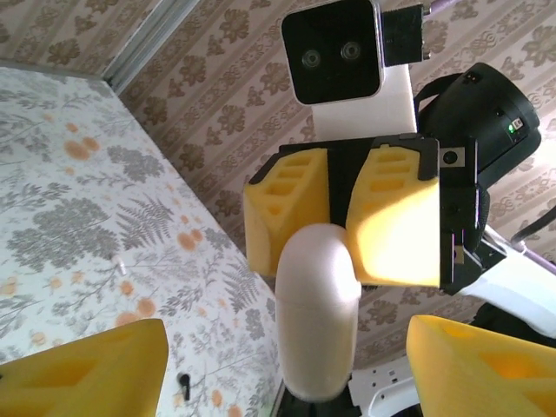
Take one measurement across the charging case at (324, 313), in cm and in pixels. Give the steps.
True size ~ 2.2 cm
Edge pixels: (276, 313), (358, 313)
Apparent size = 358 - 276 = 82 px
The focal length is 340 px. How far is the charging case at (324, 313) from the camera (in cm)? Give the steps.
Distance from the camera = focal length * true size / apparent size = 340 * 2.2 / 82 = 9.1 cm
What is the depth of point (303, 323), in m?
0.09
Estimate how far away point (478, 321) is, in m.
0.44
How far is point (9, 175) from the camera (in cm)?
43.4
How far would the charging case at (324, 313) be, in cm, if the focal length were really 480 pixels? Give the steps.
Distance from the camera = focal length * true size / apparent size = 480 * 2.2 / 82 = 12.9 cm
